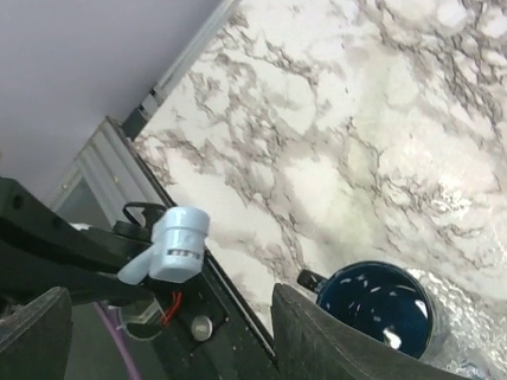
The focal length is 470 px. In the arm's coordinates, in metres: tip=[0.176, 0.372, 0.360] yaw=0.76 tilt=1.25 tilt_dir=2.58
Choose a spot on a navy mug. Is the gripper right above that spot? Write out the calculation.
Navy mug: at (373, 296)
Spot straight below the gripper: (416, 343)
Gap right in the picture ~ -0.026 m
Gap up in the picture ~ 0.042 m
Picture right, in the arm's axes = (cos(yaw), sin(yaw)) = (cos(0.76), sin(0.76)) = (0.725, 0.689)
Picture up, in the arm's axes = (-sin(yaw), cos(yaw)) = (-0.689, 0.725)
Move = gap right * picture right + gap up * picture up = -0.026 * (0.725, 0.689) + 0.042 * (-0.689, 0.725) = (-0.048, 0.013) m
Goal = tip + move = (0.176, 0.372) + (-0.048, 0.013) = (0.128, 0.385) m
Length of the move = sqrt((-0.048)**2 + 0.013**2) = 0.050 m
Lined up (within 0.02 m)? 0.050 >= 0.02, so no
